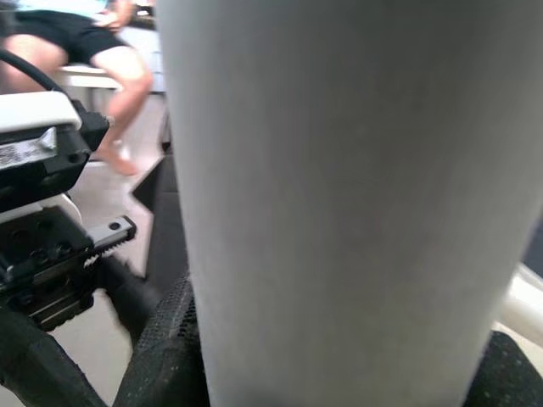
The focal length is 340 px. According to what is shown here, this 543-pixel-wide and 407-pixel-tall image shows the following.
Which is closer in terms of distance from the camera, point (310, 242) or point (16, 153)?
point (310, 242)

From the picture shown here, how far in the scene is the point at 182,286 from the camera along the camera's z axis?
0.074 metres

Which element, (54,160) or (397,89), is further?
(54,160)

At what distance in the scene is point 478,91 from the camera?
38mm

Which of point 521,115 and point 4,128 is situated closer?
point 521,115

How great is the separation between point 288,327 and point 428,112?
0.035 m

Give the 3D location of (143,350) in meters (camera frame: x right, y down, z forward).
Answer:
(-0.023, 0.027, 0.060)

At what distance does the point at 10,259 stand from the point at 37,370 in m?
0.044

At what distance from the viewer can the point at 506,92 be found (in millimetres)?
38

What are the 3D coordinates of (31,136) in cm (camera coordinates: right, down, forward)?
(-8.5, -2.2, 12.1)

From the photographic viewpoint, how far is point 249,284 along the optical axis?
0.051 metres

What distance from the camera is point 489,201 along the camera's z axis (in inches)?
1.73

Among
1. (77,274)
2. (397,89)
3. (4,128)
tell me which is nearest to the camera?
(397,89)

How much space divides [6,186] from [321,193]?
12.8 cm

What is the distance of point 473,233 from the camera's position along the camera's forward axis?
45 mm

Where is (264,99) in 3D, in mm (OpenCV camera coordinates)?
(-1, -12, 40)

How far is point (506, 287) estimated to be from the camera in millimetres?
56

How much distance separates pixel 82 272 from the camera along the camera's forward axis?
0.546ft

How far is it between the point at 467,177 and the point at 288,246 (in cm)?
2.4

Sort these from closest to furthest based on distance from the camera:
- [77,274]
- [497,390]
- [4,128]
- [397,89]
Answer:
[397,89] < [497,390] < [4,128] < [77,274]

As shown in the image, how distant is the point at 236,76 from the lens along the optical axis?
0.135ft
